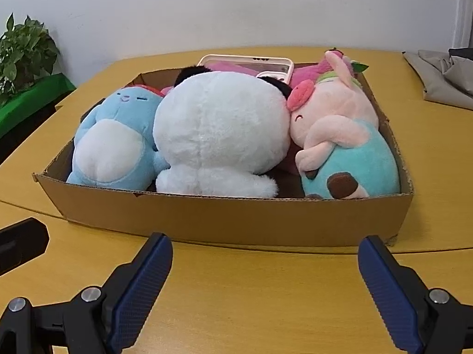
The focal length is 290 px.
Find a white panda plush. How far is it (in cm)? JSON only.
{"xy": [220, 131], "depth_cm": 27.5}
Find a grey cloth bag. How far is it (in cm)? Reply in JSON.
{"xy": [466, 83], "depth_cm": 54.2}
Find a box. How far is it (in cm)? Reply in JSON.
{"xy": [294, 221], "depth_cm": 26.9}
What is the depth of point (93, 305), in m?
0.07
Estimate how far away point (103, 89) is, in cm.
75.1
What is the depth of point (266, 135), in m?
0.29
